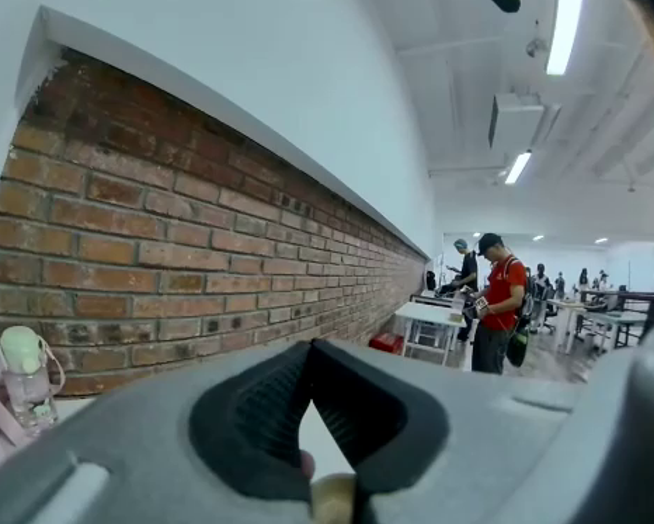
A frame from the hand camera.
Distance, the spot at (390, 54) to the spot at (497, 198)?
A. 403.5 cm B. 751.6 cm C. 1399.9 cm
A
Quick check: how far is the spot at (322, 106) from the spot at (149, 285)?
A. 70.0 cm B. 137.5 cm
A
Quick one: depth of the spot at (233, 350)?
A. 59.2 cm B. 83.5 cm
A
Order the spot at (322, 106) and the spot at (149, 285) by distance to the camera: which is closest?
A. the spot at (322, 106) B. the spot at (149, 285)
B
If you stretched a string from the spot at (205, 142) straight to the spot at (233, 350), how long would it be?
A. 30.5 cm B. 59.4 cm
B
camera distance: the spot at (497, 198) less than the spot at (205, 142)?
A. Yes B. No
B
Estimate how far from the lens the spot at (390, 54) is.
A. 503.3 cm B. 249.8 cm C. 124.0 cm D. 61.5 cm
C
